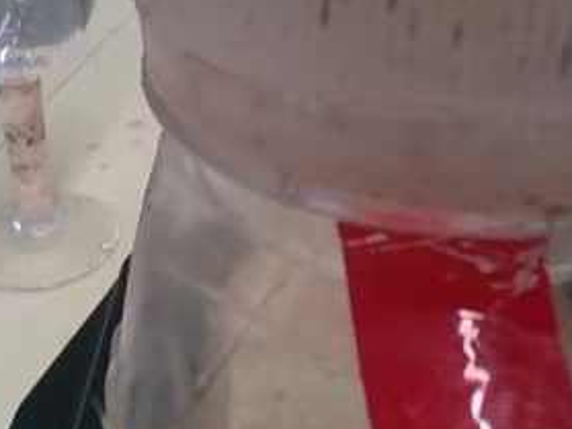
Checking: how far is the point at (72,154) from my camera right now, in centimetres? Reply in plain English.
Relative to the camera, the point at (72,154) sits at a depth of 41.9 cm.
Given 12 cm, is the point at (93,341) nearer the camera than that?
Yes
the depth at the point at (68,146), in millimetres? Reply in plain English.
The distance between the lens and the point at (68,146) is 424 mm.
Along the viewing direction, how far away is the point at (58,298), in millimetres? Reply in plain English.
The point at (58,298) appears at a camera distance of 334 mm.
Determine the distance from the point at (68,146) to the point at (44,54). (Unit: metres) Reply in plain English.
The Euclidean distance from the point at (68,146) to the point at (44,54) measures 0.127 m.
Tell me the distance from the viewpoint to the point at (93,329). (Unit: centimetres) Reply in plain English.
The point at (93,329) sits 7.7 cm from the camera.
